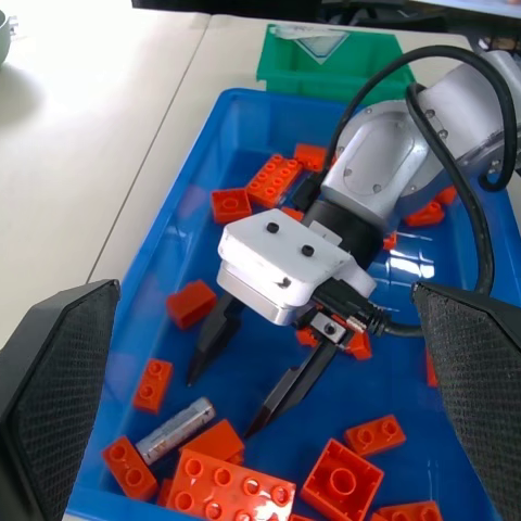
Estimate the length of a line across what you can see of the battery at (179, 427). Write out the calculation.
Real size ~ 4.4 cm
Opposite edges: (141, 456), (212, 404)
Size in pixels = sqrt((212 - 141)**2 + (456 - 404)**2) = 88 px
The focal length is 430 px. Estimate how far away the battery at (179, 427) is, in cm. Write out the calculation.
Depth = focal length * real size / size in pixels = 430 * 4.4 / 88 = 21.5 cm
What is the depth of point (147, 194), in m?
0.376
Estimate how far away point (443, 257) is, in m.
0.318
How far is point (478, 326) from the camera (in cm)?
7.8
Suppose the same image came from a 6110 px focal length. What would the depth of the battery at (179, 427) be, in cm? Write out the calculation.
Depth = focal length * real size / size in pixels = 6110 * 4.4 / 88 = 305.5 cm
